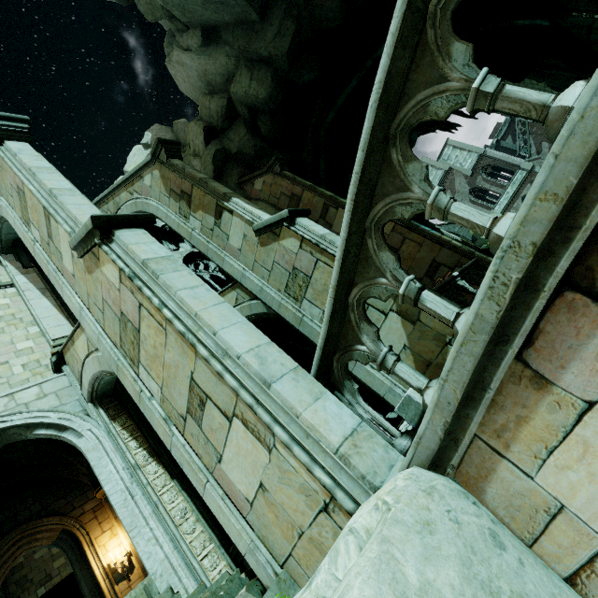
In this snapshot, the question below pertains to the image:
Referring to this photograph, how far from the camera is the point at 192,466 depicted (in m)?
4.21

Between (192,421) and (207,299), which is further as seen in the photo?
(192,421)

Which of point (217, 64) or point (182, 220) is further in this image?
point (217, 64)

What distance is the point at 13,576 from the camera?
14992 mm

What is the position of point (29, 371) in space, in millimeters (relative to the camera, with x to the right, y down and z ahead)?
(-7839, 2106, 8695)

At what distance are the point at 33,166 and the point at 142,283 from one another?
531 cm

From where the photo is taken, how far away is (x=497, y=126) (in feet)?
152

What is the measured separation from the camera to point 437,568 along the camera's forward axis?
5.16 feet

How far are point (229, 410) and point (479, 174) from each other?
172 feet

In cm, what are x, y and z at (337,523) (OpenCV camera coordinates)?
(34, 196, 261)

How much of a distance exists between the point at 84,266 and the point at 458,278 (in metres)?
8.57

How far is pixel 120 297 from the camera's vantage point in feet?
15.1

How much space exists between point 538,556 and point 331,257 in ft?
18.8

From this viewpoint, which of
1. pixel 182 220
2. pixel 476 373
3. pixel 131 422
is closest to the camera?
pixel 476 373

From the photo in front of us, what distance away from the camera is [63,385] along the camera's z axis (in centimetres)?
824

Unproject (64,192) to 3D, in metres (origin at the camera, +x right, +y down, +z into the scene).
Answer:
(-4.65, -2.11, 5.94)

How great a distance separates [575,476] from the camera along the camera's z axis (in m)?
1.89

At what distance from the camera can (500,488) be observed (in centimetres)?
220

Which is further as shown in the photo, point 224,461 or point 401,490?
point 224,461

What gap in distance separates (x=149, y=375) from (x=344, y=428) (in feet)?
10.8

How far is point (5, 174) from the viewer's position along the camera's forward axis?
757 cm

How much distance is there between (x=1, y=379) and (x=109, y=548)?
6675 mm

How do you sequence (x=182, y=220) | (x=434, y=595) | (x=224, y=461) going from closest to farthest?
(x=434, y=595) < (x=224, y=461) < (x=182, y=220)
